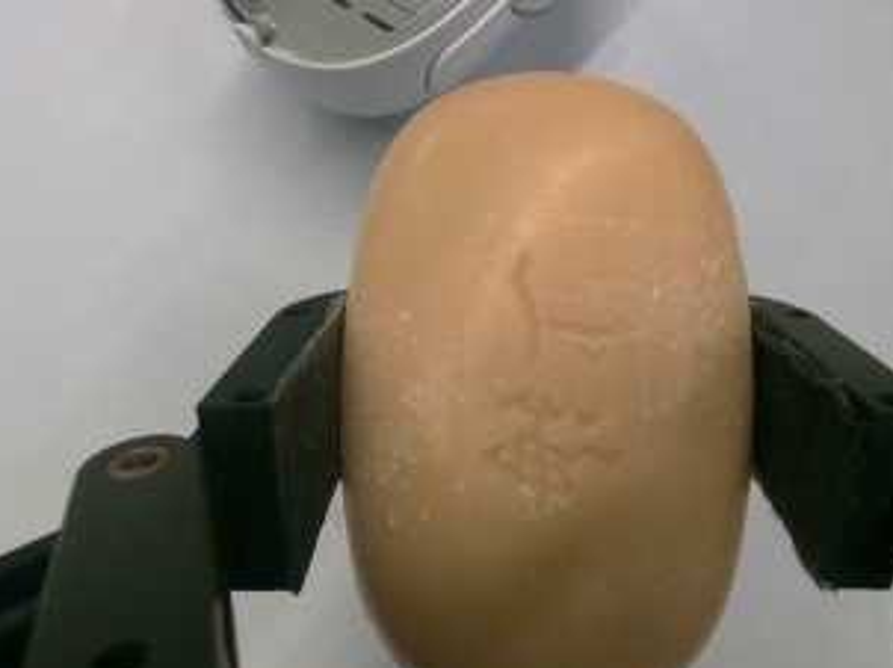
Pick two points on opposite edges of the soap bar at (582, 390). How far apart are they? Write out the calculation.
Physical span ≈ 5.8 cm
Edge pixels: (344, 390), (749, 390)
Span in pixels = 749 − 344 = 405 px
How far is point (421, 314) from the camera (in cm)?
8.5
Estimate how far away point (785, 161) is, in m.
0.21
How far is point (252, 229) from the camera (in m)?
0.21
